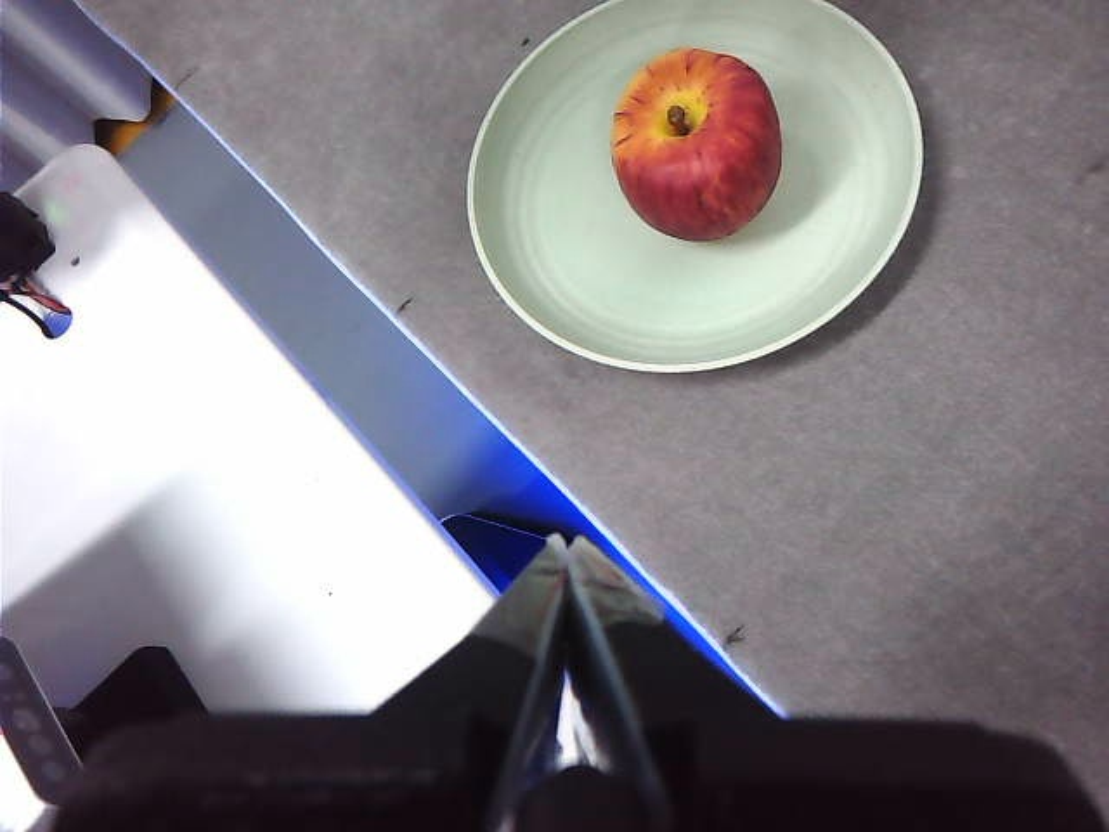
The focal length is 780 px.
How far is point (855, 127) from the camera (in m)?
0.353
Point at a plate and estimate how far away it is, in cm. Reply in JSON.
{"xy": [572, 260], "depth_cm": 37.3}
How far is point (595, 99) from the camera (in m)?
0.398
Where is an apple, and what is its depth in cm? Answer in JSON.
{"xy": [693, 143], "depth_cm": 30.4}
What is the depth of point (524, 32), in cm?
42.2
